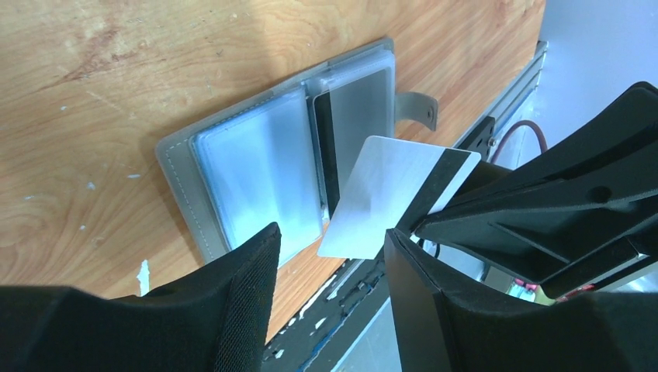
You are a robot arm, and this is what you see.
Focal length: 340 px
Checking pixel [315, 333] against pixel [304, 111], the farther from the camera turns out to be pixel [315, 333].
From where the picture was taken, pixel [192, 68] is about 13.0 centimeters away.
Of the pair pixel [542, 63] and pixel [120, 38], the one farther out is pixel [542, 63].
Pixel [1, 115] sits 9.5 centimeters from the camera.
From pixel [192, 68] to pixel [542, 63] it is 59.1 centimeters.
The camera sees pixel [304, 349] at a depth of 28.2 centimeters.
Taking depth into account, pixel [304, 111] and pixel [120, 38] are 8.1 centimeters apart.
